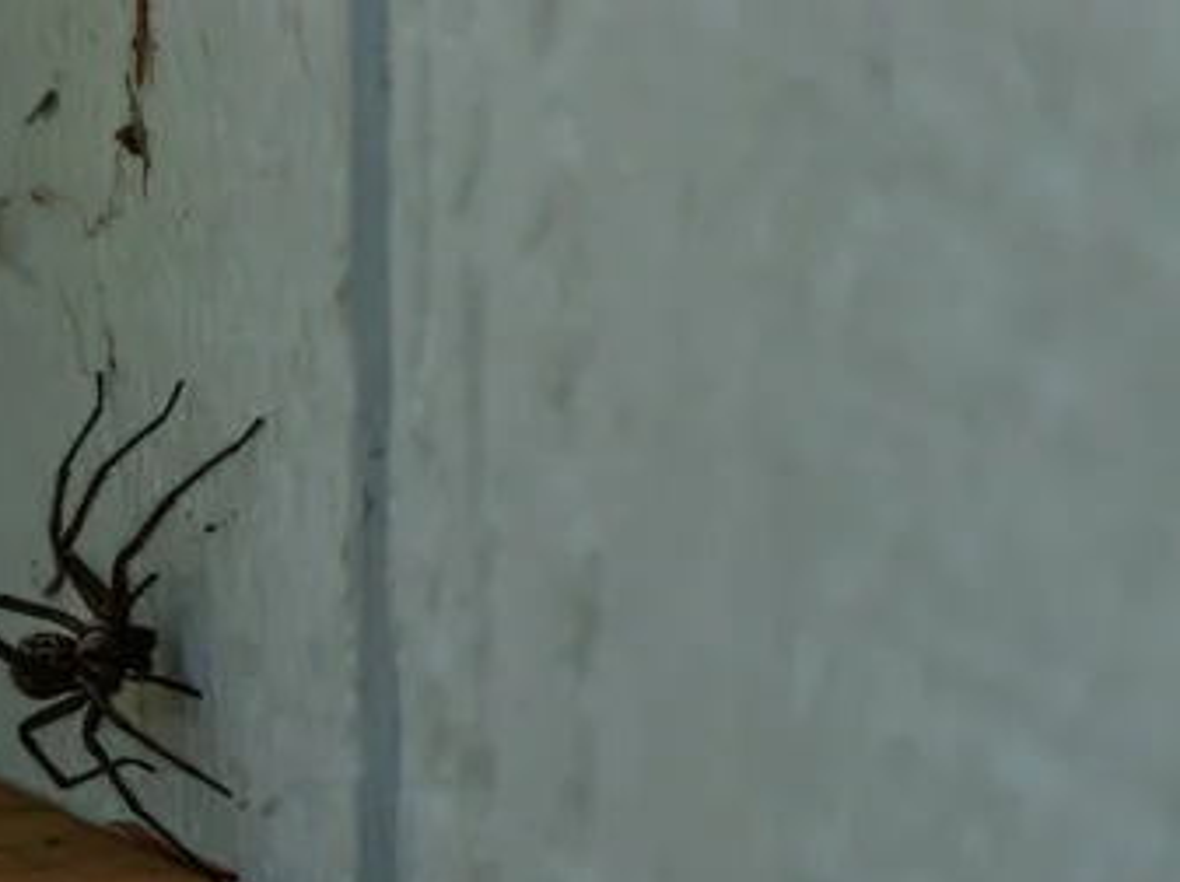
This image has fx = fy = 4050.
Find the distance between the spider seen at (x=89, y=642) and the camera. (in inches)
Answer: 17 inches
